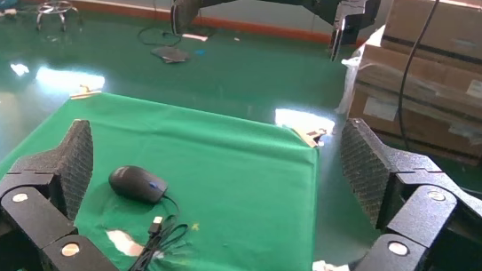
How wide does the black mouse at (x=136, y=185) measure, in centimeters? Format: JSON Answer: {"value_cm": 5.7}
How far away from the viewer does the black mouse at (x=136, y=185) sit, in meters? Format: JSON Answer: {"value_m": 0.673}
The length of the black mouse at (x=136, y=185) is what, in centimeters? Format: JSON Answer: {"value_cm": 10.2}
